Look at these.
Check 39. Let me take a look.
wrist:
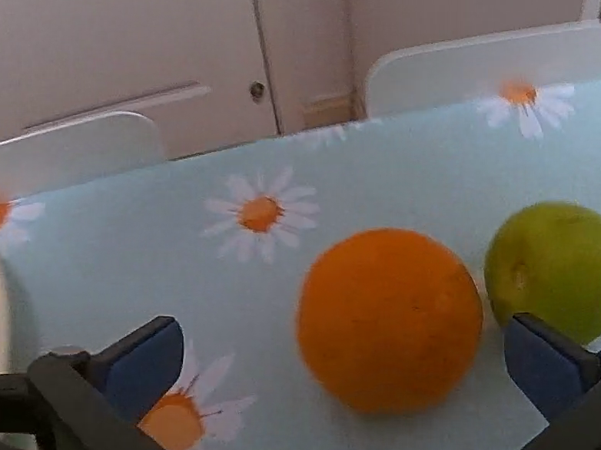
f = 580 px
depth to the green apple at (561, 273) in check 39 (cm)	17.5
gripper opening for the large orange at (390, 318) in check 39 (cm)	6.0
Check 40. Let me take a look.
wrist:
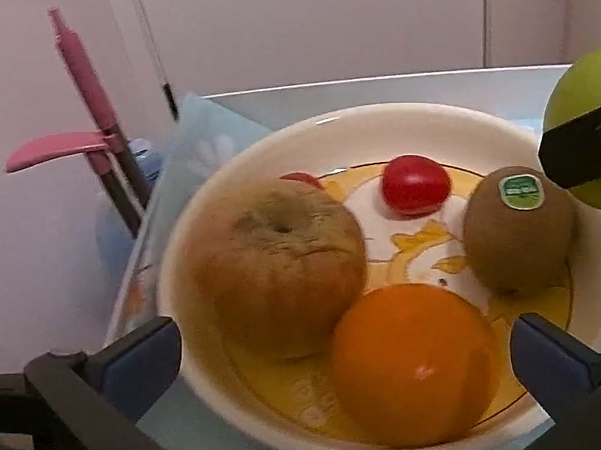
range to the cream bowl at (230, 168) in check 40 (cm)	29.2
